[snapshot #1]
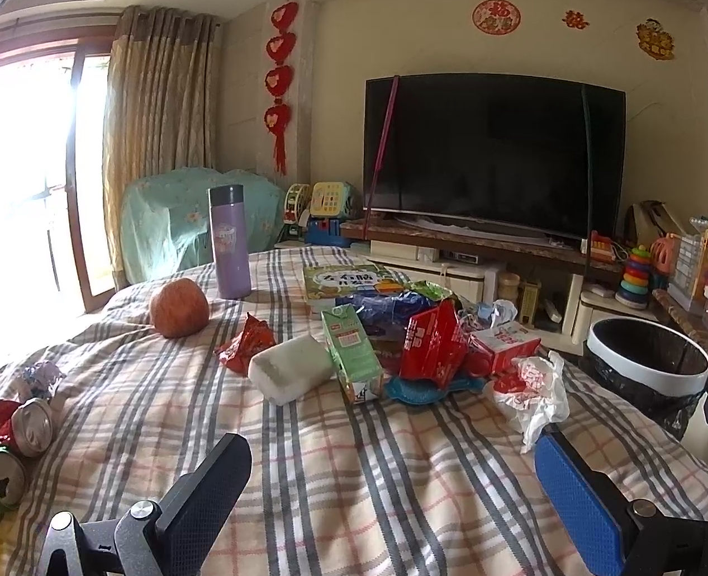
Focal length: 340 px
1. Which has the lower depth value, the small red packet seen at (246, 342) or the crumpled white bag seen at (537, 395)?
The crumpled white bag
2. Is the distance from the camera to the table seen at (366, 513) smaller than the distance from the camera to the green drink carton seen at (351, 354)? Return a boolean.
True
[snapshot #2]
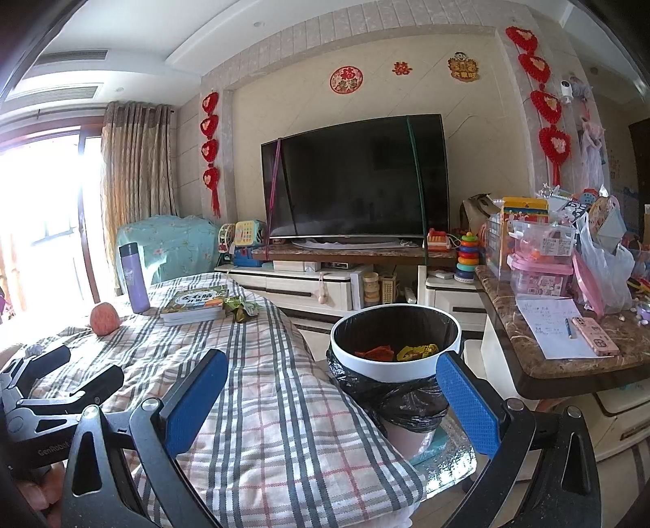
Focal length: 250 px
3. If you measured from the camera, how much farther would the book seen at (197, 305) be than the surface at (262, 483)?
Approx. 37.4 cm
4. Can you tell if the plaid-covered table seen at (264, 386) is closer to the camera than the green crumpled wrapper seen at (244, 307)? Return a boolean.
True
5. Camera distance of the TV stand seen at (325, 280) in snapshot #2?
Approx. 143.1 cm
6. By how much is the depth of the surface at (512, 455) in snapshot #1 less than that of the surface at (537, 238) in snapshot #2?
23.4 cm
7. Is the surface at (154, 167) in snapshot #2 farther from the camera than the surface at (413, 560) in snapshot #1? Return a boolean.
True
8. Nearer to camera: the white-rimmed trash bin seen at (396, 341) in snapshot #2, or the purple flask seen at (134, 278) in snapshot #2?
The white-rimmed trash bin
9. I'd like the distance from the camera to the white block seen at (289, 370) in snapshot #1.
Approx. 32.2 cm
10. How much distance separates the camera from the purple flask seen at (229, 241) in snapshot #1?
Approx. 57.2 cm
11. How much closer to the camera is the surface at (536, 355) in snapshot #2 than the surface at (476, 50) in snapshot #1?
109.7 cm
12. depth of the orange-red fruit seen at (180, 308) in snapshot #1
Approx. 46.1 cm
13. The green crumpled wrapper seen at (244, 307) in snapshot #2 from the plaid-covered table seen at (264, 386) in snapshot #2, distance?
Approx. 24.1 cm
